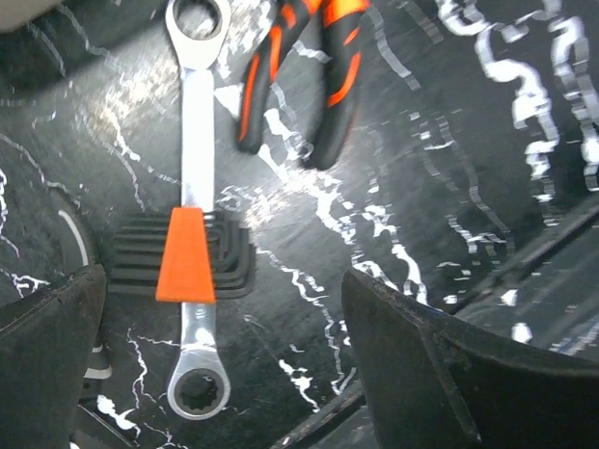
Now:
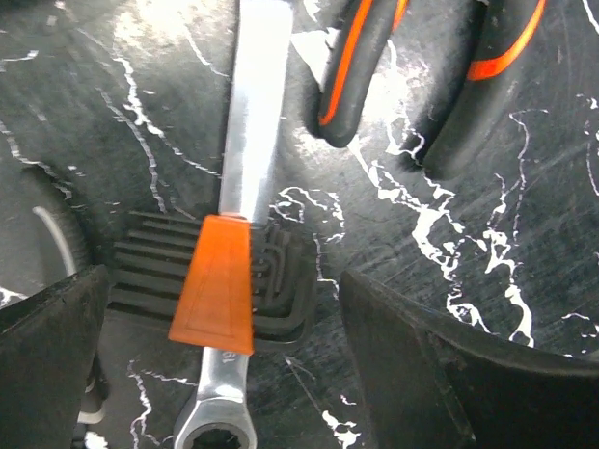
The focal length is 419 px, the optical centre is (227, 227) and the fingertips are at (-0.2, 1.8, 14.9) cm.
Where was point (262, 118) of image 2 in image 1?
[202, 142]
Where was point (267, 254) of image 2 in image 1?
[216, 229]
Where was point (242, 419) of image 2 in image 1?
[216, 364]
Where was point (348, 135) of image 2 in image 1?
[257, 143]
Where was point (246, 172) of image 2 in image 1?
[196, 177]
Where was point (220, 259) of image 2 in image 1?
[185, 235]
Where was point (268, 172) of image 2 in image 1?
[212, 177]
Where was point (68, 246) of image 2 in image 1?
[82, 240]
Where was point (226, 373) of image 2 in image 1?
[199, 327]
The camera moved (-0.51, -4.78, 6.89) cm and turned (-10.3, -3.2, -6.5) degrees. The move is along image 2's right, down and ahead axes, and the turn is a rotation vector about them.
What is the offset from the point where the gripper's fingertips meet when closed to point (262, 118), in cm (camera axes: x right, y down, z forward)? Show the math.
Match in image 1: (202, 142)
Lens distortion: small
With the camera's turn undone = (202, 142) rotated by (10.3, 3.2, 6.5) degrees = (239, 59)
Shift in y = 59 - 118 = -59 px
Pixels from centre = 59 - 227 = -168 px
Depth = (focal length * move down - pixels from centre * move ahead) / shift = (419 * (-4.78) - (-168) * 6.89) / (-59) = (-2002.82 - (-1157.52)) / (-59) = -845.3 / (-59) = 14.3 cm
Right of the camera = (x - centre x) * depth / focal length = (262 - 227) * 14.3 / 419 = 1.2 cm
Down from the camera = (y - centre y) * depth / focal length = (118 - 227) * 14.3 / 419 = -3.7 cm
Offset = (right, down, depth) - fingertips = (1.2, -3.7, 14.3) - (-0.2, 1.8, 14.9) = (1.4, -5.5, -0.6) cm
Between the fingers? no
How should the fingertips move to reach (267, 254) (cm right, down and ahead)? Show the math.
Match in image 1: (216, 229)
Lens distortion: small
With the camera's turn undone = (216, 229) rotated by (10.3, 3.2, 6.5) degrees = (244, 153)
Shift in y = 153 - 254 = -101 px
Pixels from centre = 153 - 227 = -74 px
Depth = (focal length * move down - pixels from centre * move ahead) / shift = (419 * (-4.78) - (-74) * 6.89) / (-101) = (-2002.82 - (-509.86)) / (-101) = -1492.96 / (-101) = 14.8 cm
Right of the camera = (x - centre x) * depth / focal length = (267 - 227) * 14.8 / 419 = 1.4 cm
Down from the camera = (y - centre y) * depth / focal length = (254 - 227) * 14.8 / 419 = 1.0 cm
Offset = (right, down, depth) - fingertips = (1.4, 1.0, 14.8) - (-0.2, 1.8, 14.9) = (1.6, -0.8, -0.1) cm
Between the fingers? maybe
